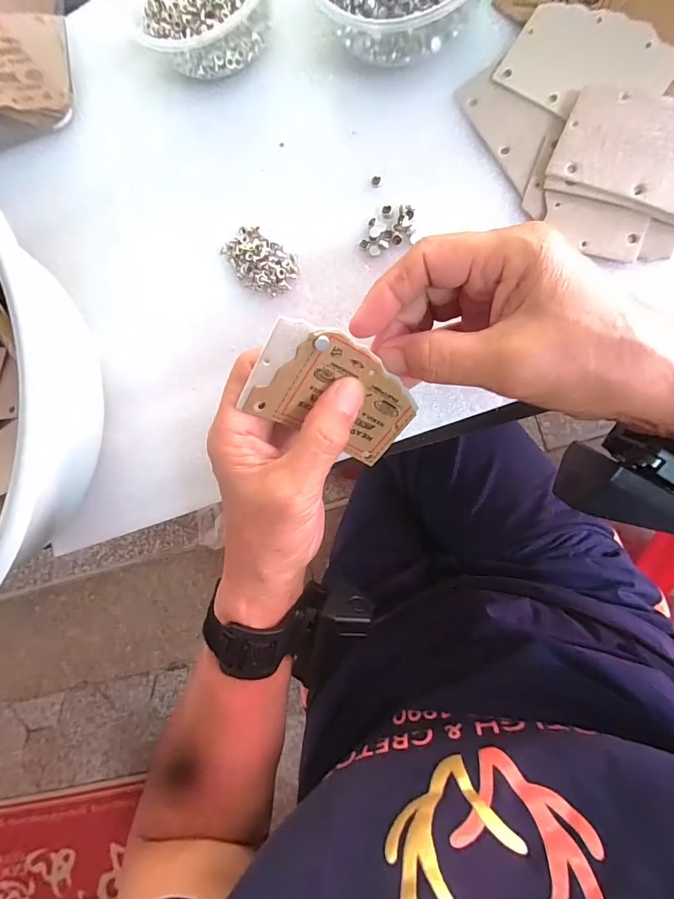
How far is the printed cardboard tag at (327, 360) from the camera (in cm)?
20.9
